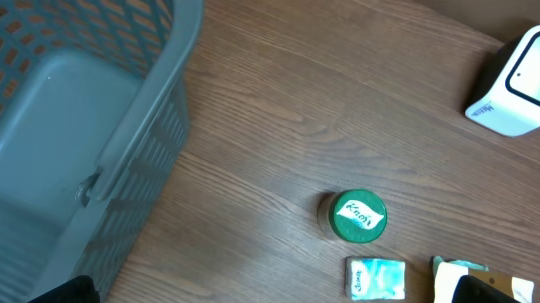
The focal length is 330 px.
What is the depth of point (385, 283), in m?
0.44
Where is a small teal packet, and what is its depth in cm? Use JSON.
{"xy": [373, 274], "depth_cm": 43.6}
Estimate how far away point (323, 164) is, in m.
0.48
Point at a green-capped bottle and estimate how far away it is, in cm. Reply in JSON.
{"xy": [351, 215], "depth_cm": 38.7}
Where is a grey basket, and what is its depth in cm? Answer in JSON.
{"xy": [62, 116], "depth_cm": 44.5}
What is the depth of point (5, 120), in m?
0.43
